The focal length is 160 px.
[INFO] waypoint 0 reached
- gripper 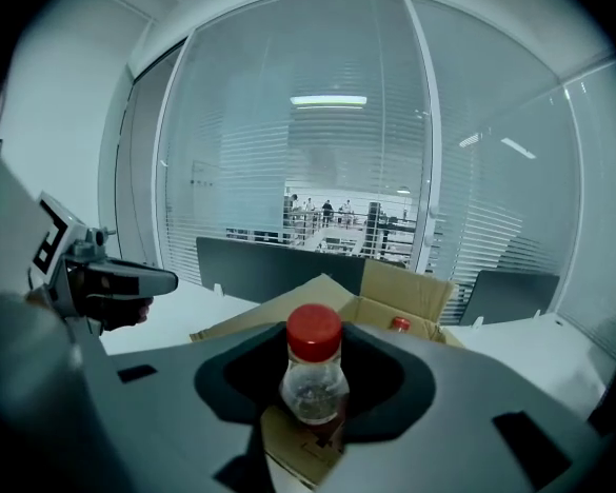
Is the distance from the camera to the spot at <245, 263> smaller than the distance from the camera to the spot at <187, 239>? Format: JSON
{"estimate": true}
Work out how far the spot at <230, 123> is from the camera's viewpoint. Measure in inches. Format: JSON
{"estimate_in": 20.5}
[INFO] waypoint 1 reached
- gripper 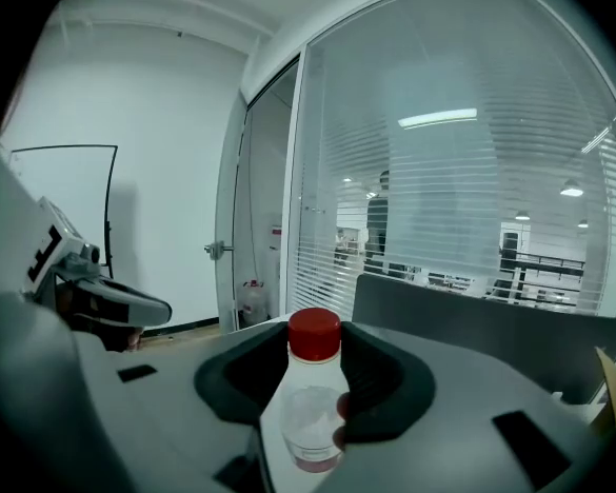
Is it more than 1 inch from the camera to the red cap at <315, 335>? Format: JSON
{"estimate": true}
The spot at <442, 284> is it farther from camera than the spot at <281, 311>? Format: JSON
{"estimate": false}
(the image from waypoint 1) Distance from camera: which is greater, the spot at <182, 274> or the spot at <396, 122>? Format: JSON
{"estimate": "spot at <182, 274>"}
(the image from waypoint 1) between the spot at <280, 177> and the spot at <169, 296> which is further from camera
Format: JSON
{"estimate": "spot at <280, 177>"}
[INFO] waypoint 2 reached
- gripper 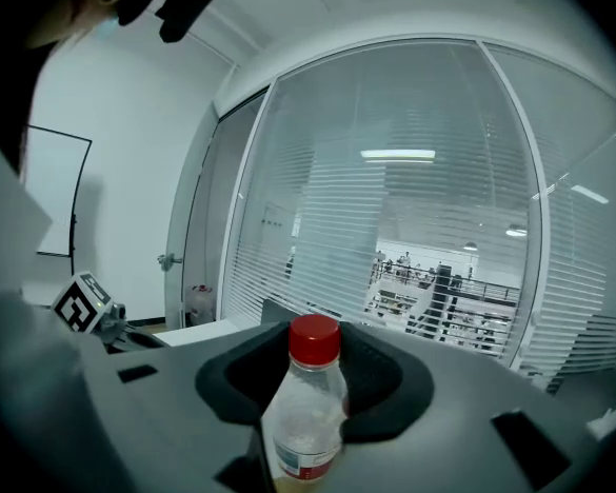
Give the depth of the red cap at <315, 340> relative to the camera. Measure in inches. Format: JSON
{"estimate_in": 3.3}
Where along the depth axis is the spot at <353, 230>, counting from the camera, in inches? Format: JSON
{"estimate_in": 20.4}
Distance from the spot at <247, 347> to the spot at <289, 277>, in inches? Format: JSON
{"estimate_in": 23.4}
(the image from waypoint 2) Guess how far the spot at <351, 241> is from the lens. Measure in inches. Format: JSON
{"estimate_in": 20.4}
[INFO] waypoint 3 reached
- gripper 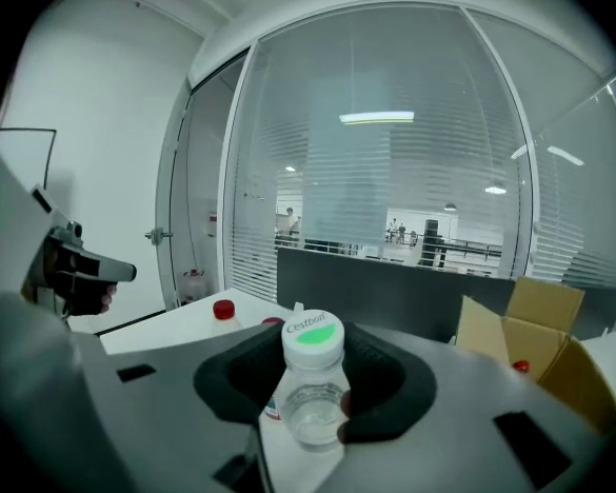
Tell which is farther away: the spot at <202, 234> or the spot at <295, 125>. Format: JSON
{"estimate": "spot at <202, 234>"}
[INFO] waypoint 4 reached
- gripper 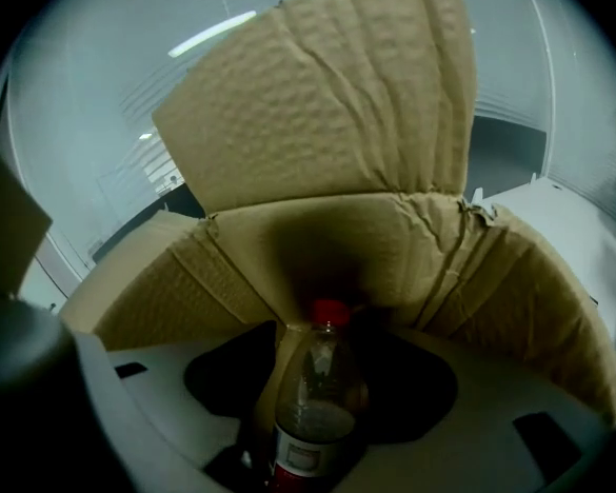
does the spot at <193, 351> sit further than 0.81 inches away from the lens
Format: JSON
{"estimate": true}
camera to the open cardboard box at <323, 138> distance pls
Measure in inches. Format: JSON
{"estimate_in": 2.4}
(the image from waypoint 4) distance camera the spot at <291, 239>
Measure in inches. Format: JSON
{"estimate_in": 4.2}
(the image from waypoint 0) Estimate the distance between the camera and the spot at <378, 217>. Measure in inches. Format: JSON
{"estimate_in": 19.7}
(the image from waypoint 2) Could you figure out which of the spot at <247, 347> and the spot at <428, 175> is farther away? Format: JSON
{"estimate": "spot at <428, 175>"}
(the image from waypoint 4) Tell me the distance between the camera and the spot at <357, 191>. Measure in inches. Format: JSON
{"estimate_in": 2.9}
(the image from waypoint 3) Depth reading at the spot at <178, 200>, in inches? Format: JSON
{"estimate_in": 56.6}
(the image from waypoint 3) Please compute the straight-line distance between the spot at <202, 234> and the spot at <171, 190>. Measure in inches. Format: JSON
{"estimate_in": 25.7}
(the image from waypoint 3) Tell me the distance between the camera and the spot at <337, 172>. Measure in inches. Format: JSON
{"estimate_in": 20.8}
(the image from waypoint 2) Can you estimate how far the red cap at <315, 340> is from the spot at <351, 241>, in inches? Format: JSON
{"estimate_in": 18.2}
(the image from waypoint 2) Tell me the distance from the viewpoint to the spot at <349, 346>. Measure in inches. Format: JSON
{"estimate_in": 3.3}
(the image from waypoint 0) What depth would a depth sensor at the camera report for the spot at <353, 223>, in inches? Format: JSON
{"estimate_in": 20.8}
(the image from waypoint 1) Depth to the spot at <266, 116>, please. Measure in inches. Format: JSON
{"estimate_in": 69.6}
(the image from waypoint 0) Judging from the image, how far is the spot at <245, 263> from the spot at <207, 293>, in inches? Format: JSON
{"estimate_in": 10.5}
